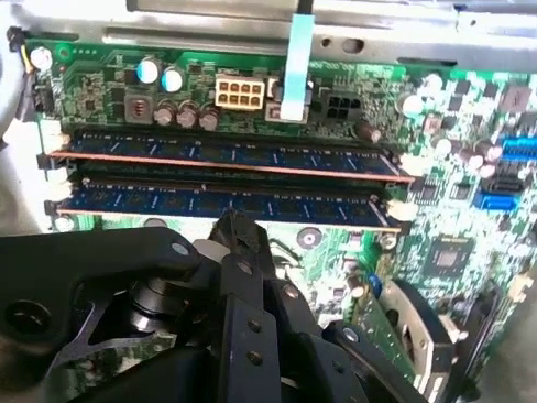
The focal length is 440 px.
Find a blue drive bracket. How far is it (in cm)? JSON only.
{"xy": [302, 23], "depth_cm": 15.4}
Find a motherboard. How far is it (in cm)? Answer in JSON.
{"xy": [424, 176], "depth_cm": 17.9}
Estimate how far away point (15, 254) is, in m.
0.078
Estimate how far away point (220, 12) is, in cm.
17.7
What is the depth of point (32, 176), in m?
0.206
